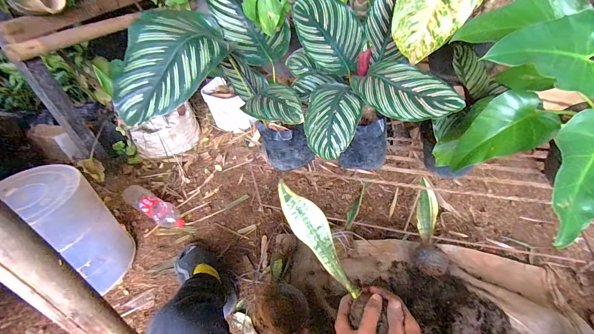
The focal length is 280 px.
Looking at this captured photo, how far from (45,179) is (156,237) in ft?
1.32

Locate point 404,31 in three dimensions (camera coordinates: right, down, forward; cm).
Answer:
(20.7, -26.1, 54.3)

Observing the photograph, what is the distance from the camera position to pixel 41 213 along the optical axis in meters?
0.71

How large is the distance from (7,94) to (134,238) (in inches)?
49.77

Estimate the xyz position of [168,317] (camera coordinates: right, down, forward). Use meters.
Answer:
(-0.182, 0.213, 0.399)

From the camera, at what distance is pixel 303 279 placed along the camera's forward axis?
2.863 ft

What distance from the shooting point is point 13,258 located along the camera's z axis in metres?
0.35

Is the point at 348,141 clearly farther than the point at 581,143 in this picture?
Yes

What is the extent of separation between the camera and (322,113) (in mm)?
627

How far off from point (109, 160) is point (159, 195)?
311 millimetres

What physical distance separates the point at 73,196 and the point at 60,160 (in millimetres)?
785

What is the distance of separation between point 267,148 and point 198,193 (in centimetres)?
58.5

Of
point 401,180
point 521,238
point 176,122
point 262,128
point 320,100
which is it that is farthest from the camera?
point 176,122

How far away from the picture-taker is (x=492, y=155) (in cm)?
50.2

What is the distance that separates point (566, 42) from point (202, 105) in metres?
1.55

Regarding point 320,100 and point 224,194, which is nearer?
point 320,100

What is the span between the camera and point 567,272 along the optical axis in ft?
2.81

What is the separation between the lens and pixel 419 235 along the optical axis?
0.92 metres

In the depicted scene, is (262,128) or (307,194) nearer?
(262,128)

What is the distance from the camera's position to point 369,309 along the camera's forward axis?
0.41 metres

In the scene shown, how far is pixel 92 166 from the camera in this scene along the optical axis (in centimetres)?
104.9

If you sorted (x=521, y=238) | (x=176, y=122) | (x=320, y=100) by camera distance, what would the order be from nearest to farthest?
(x=320, y=100)
(x=521, y=238)
(x=176, y=122)

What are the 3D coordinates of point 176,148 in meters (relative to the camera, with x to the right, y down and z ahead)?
(-0.583, -0.091, 1.359)
